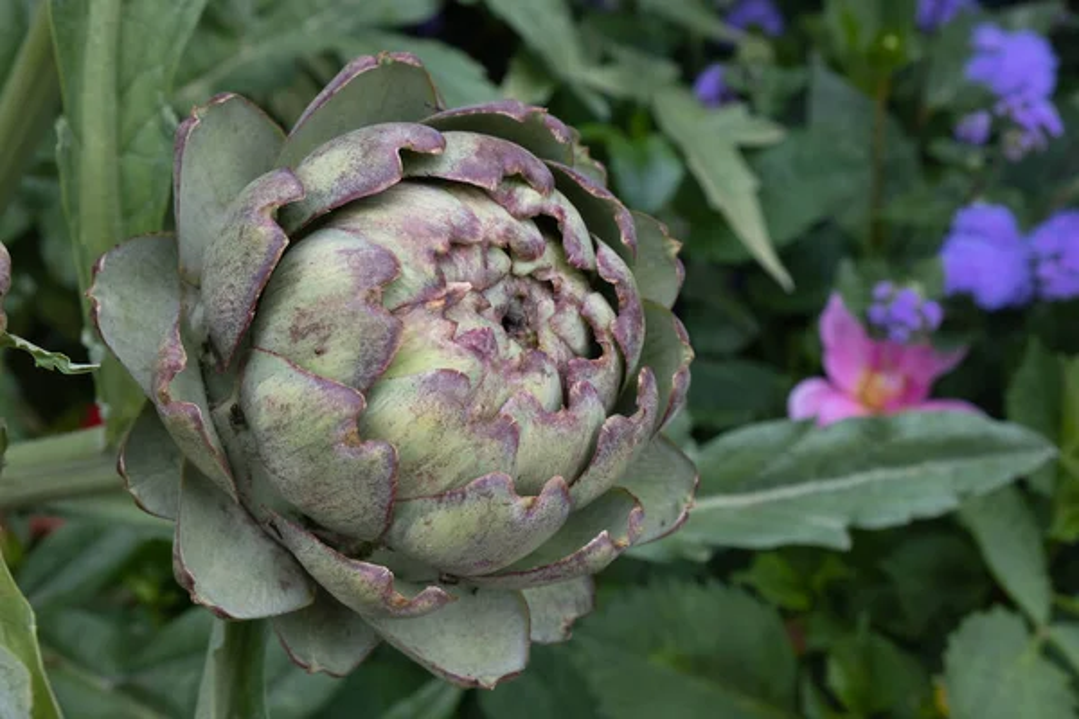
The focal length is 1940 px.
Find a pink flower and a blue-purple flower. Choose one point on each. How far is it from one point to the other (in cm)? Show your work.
Pink flower: at (871, 374), depth ≈ 57.3 cm
Blue-purple flower: at (1018, 85), depth ≈ 57.7 cm
Gap in the image plane ≈ 9.7 cm
Depth gap = 57.7 - 57.3 = 0.4 cm
Distance = √(gap in the image plane² + depth gap²) = √(9.7² + 0.4²) = 9.7 cm
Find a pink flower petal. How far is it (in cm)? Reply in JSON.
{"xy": [844, 346], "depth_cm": 56.5}
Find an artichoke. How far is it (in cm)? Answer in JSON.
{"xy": [398, 372], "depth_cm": 39.3}
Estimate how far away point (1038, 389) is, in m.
0.55
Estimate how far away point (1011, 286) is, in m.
0.55
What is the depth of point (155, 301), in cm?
39.8
